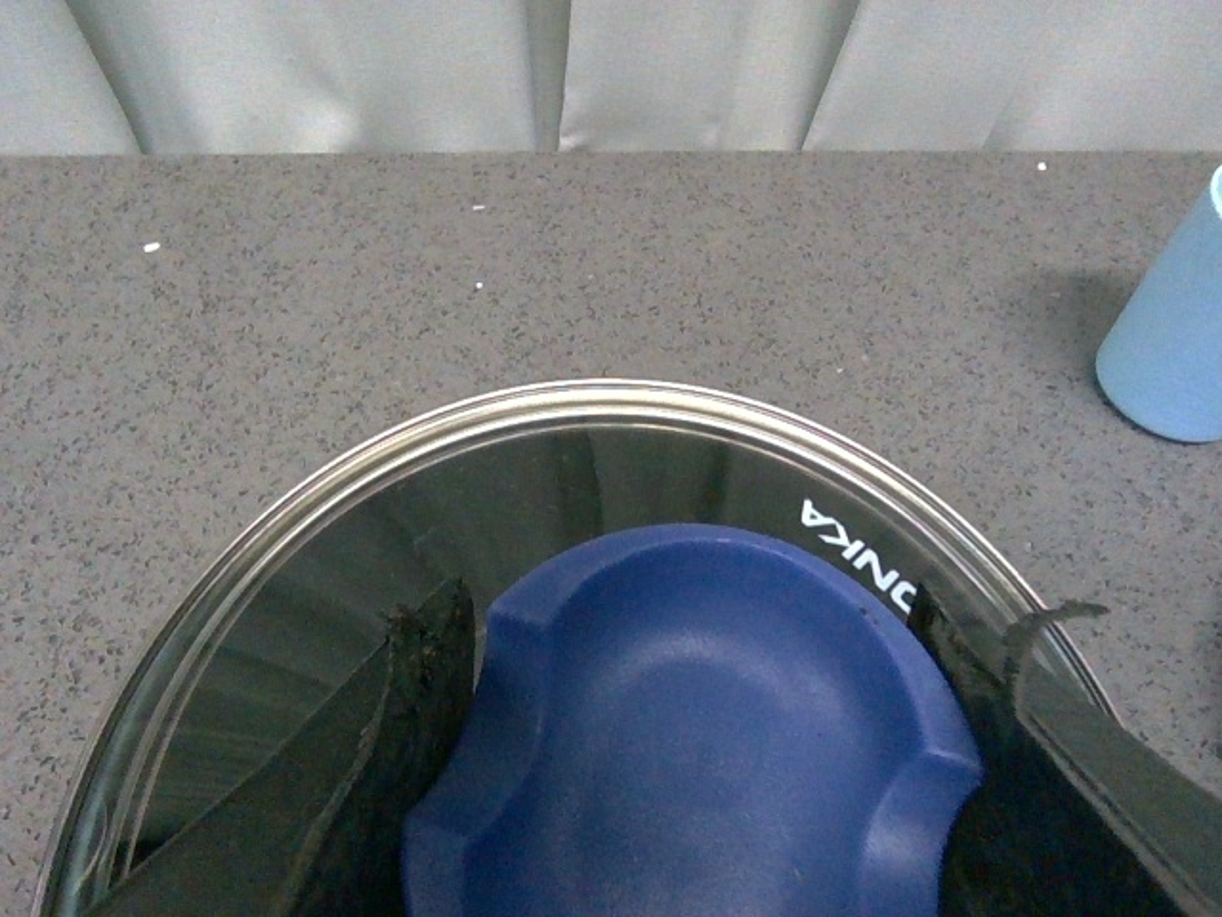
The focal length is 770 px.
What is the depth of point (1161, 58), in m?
0.368
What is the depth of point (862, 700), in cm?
8.2
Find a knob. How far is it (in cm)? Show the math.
Position in the image: (697, 747)
Endpoints: (470, 721), (965, 721)
Apparent span = 965 - 470 = 495 px
Actual span ≈ 5.1 cm
Distance from the camera = focal length × actual span / apparent span = 770 × 5.1 / 495 = 7.9 cm
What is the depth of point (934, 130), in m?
0.383
